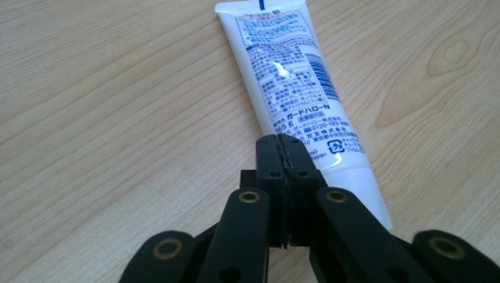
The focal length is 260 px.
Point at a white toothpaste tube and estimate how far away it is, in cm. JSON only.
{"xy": [268, 26], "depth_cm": 15.8}
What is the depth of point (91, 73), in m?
0.15
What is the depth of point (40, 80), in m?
0.15
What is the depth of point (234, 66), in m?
0.16
